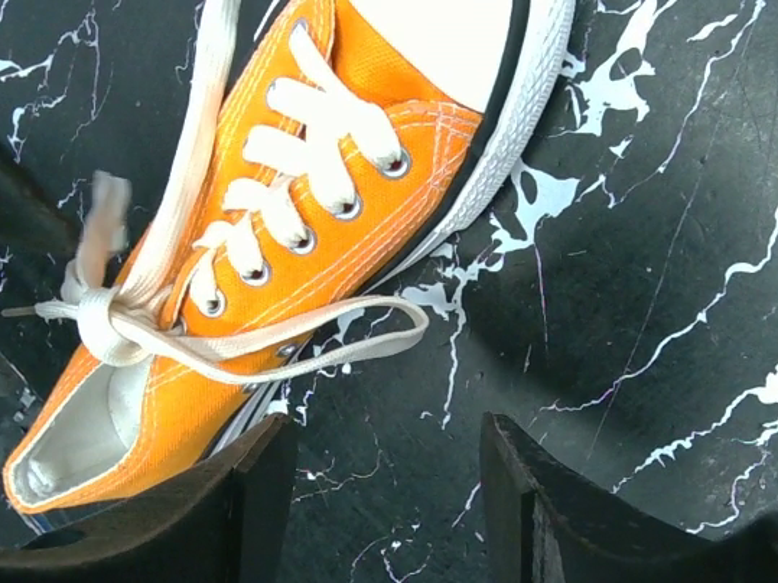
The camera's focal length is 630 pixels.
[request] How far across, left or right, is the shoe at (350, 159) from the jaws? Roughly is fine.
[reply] 1 cm left
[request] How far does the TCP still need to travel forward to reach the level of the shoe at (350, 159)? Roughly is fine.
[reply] 6 cm
